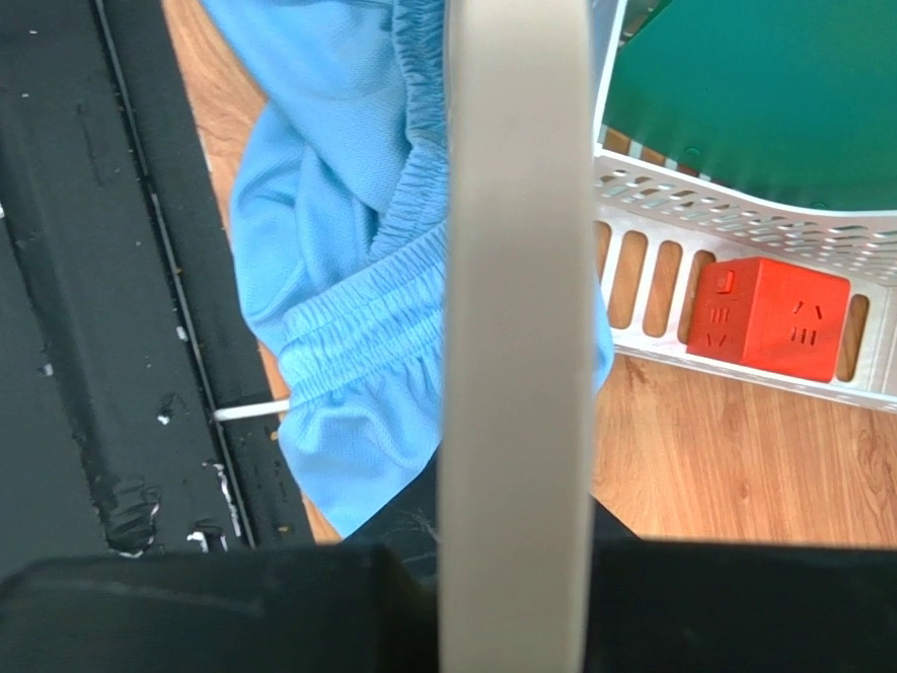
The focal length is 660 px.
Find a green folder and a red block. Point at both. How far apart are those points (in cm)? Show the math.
Green folder: at (844, 104), depth ≈ 27.8 cm
Red block: at (767, 302), depth ≈ 34.1 cm
Difference across the image ≈ 8.0 cm
Depth difference = 34.1 - 27.8 = 6.3 cm
Distance = sqrt(difference across the image^2 + depth difference^2) = sqrt(8.0^2 + 6.3^2) = 10.2 cm
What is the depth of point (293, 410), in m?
0.287
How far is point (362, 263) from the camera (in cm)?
31.5
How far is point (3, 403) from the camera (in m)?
0.308
